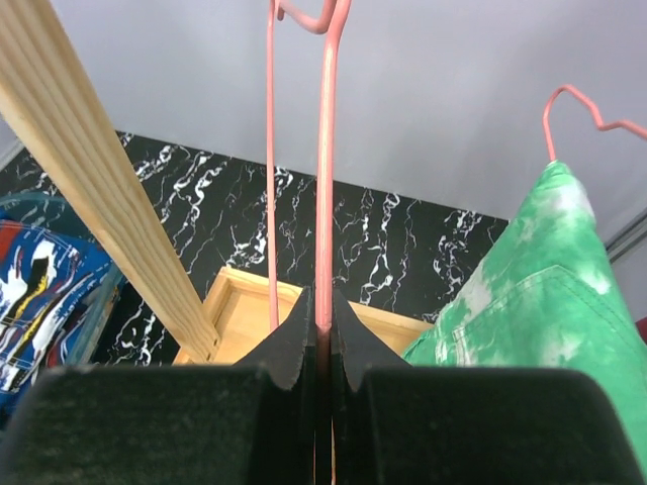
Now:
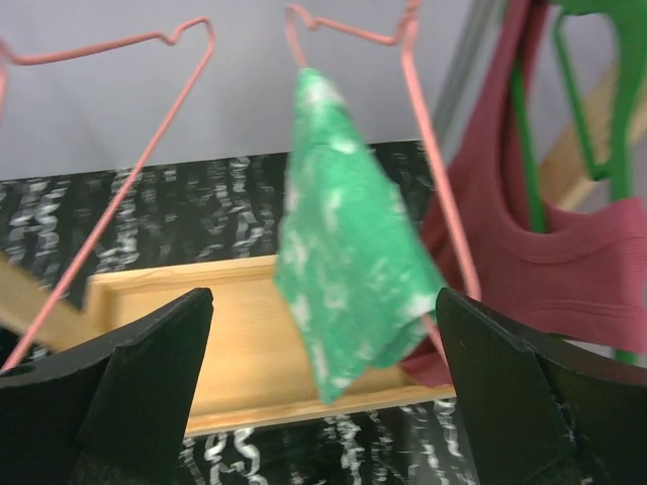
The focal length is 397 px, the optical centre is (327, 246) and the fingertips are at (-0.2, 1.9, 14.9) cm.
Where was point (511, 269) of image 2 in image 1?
out of view
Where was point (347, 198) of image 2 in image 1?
[585, 352]
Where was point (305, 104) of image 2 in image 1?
[549, 207]
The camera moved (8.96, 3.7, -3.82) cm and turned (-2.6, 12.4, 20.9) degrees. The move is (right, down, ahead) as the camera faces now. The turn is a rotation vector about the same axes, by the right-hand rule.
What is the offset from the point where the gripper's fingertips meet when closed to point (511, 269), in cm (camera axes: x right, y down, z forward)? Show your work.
In image 1: out of view, so can't triangulate
Estimated depth ≈ 30.0 cm
Right of the camera = (x - centre x) · depth / focal length = (511 - 327) · 30.0 / 397 = 13.9 cm
Down from the camera = (y - centre y) · depth / focal length = (269 - 246) · 30.0 / 397 = 1.7 cm
Offset = (right, down, depth) - fingertips = (13.9, 1.7, 30.0) - (-0.2, 1.9, 14.9) = (14.1, -0.2, 15.1) cm
Is that point where the fingertips would close? no
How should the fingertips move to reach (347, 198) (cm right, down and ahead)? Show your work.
In image 1: (585, 352)
Lens distortion: small
Corrected for the turn = (585, 352) rotated by (2.6, -12.4, -20.9) degrees = (491, 250)
Parallax in x = 491 - 347 = 144 px
Pixels from centre = 491 - 327 = 164 px
Depth = (focal length · move right - pixels from centre · move ahead) / parallax = (397 · 8.96 - 164 · (-3.82)) / 144 = (3557.12 - (-626.48)) / 144 = 4183.6 / 144 = 29.1 cm
Right of the camera = (x - centre x) · depth / focal length = (347 - 327) · 29.1 / 397 = 1.5 cm
Down from the camera = (y - centre y) · depth / focal length = (198 - 246) · 29.1 / 397 = -3.5 cm
Offset = (right, down, depth) - fingertips = (1.5, -3.5, 29.1) - (-0.2, 1.9, 14.9) = (1.7, -5.4, 14.2) cm
Is that point where the fingertips would close? no
